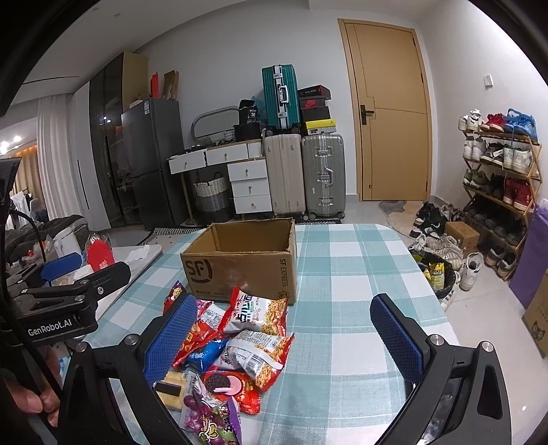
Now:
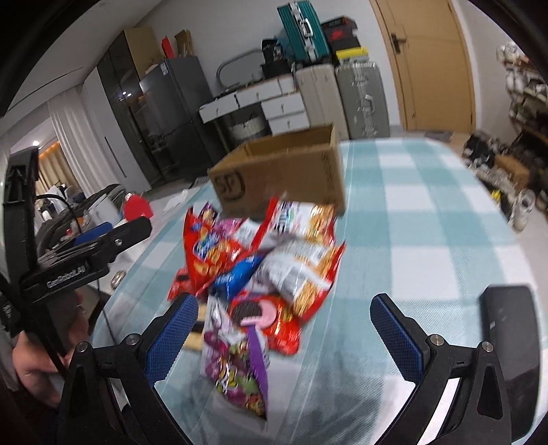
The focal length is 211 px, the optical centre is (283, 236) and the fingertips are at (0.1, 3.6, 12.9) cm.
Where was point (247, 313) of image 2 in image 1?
[219, 383]
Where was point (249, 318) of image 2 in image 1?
[221, 388]
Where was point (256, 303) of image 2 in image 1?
[225, 376]
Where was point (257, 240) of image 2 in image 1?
[222, 325]
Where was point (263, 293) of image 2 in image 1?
[230, 369]
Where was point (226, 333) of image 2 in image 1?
[205, 398]
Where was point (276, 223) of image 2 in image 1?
[238, 312]
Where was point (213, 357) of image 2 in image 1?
[192, 415]
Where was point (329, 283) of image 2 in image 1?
[281, 365]
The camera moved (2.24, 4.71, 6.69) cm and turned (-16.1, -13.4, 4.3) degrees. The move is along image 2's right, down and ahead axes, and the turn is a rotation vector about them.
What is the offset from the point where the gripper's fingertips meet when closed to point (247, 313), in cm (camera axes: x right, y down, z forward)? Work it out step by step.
In image 1: (219, 383)
Lens distortion: too large to triangulate
Estimated depth ≈ 20.3 cm
Right of the camera ≈ -3.7 cm
Down from the camera ≈ 7.8 cm
From the fingertips = (right, down, depth) - fingertips = (-3.7, 7.8, 20.3) - (0.1, 3.6, 12.9) = (-3.8, 4.2, 7.4) cm
Between the fingers? no
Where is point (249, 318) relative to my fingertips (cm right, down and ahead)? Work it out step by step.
In image 1: (221, 388)
Lens distortion: too large to triangulate
Estimated depth ≈ 19.8 cm
Right of the camera ≈ -3.4 cm
Down from the camera ≈ 8.2 cm
From the fingertips = (right, down, depth) - fingertips = (-3.4, 8.2, 19.8) - (0.1, 3.6, 12.9) = (-3.5, 4.6, 6.9) cm
Between the fingers? no
